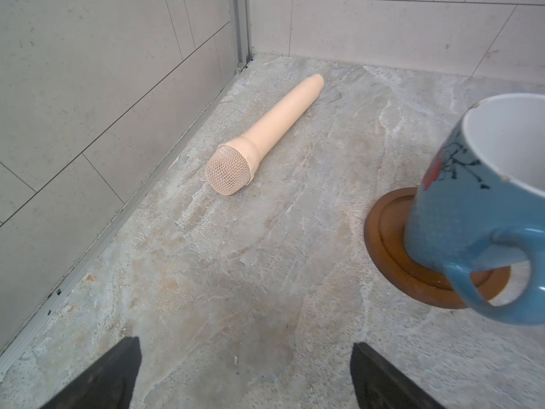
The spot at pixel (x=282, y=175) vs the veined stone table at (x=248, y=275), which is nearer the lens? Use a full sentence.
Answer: Out of the spot at pixel (x=282, y=175) and the veined stone table at (x=248, y=275), closest to the camera is the veined stone table at (x=248, y=275).
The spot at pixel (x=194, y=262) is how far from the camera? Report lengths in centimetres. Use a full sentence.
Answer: The depth of the spot at pixel (x=194, y=262) is 21.1 cm.
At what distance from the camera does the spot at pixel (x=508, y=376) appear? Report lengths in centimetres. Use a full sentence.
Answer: From where the picture was taken, the spot at pixel (x=508, y=376) is about 16.8 cm away.
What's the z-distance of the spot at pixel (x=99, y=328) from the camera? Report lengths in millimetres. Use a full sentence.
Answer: Looking through the camera, the spot at pixel (x=99, y=328) is about 175 mm away.
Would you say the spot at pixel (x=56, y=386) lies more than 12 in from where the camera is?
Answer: Nope
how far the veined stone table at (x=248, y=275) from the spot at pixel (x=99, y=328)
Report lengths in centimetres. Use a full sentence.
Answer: The veined stone table at (x=248, y=275) and the spot at pixel (x=99, y=328) sit about 13.3 cm from each other.
